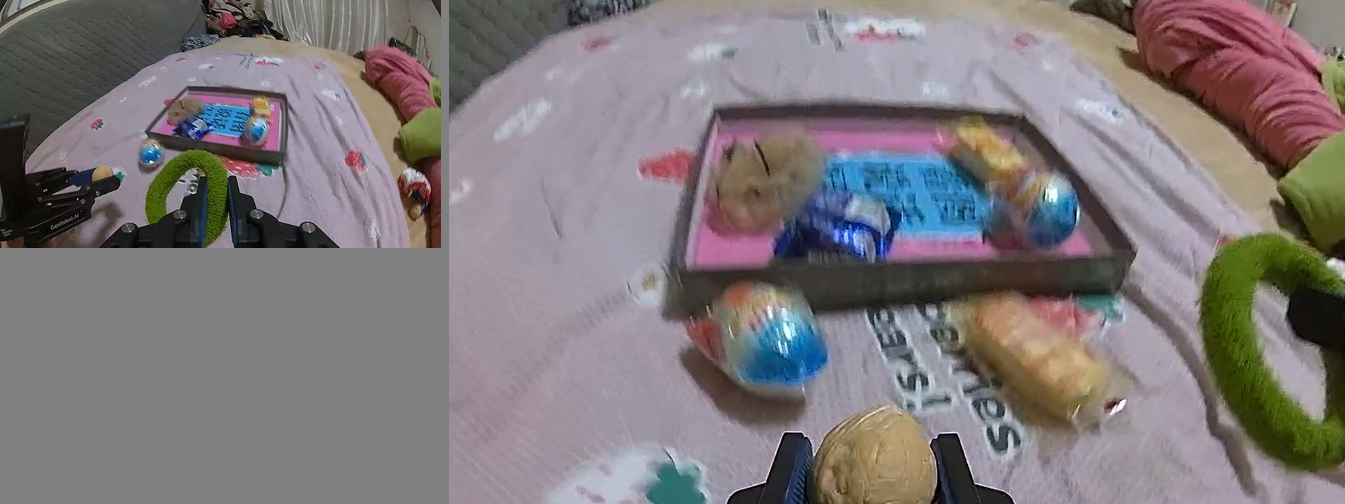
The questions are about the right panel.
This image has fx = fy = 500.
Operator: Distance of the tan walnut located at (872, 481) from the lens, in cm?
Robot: 9.8cm
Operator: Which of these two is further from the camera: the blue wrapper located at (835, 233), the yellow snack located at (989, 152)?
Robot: the yellow snack
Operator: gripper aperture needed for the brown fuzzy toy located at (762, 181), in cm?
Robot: 7.9cm
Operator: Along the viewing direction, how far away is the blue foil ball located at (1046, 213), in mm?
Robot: 318mm
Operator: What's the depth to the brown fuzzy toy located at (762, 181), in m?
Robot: 0.331m
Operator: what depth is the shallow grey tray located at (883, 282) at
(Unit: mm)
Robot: 296mm
